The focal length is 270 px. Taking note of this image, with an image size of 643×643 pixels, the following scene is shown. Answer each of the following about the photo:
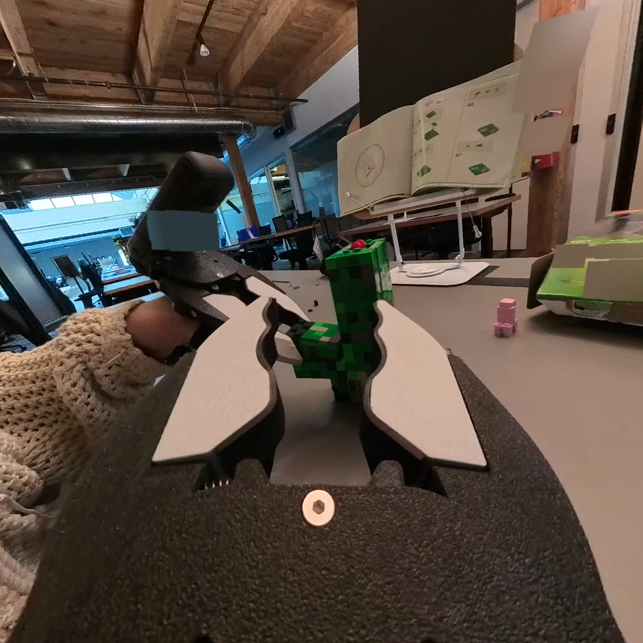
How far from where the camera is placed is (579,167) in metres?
2.712

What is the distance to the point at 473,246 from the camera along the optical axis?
3.610m

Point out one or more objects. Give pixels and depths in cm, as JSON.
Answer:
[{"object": "dark panel", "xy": [435, 48], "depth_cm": 50.1}, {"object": "metal duct", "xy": [122, 123], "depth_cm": 376.4}]

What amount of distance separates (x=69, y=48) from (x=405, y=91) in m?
5.130

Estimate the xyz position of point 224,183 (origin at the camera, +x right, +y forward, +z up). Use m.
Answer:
(-0.076, 0.211, 0.108)

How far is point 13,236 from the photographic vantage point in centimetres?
72.0

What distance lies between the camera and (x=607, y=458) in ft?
0.539

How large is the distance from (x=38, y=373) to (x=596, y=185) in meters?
4.099

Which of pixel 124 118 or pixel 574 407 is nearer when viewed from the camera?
pixel 574 407

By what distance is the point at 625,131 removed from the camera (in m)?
1.032

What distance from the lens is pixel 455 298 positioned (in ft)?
1.494

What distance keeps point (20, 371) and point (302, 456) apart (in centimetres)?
23.8

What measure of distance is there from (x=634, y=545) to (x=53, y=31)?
5.429 m

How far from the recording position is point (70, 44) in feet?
10.616

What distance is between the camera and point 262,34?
135.90 inches

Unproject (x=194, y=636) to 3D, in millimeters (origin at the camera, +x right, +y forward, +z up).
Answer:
(-17, 36, -42)

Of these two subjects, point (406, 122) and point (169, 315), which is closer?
point (169, 315)
